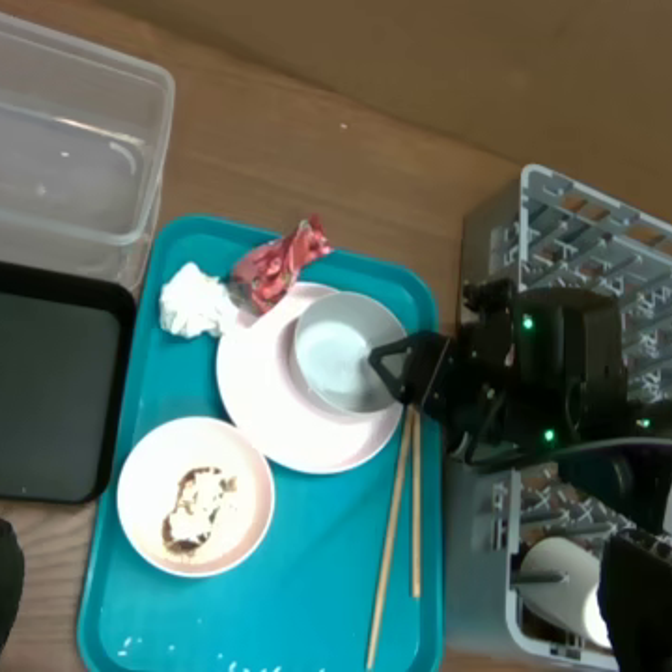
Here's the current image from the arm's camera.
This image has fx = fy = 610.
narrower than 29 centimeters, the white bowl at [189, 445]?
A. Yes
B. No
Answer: A
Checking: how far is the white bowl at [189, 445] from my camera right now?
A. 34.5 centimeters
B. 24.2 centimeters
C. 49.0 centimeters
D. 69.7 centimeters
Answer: C
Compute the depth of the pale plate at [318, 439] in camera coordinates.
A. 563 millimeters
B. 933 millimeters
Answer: A
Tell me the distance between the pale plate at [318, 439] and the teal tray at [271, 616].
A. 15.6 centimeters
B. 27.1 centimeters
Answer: A
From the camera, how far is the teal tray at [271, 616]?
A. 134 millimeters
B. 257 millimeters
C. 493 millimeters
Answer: C
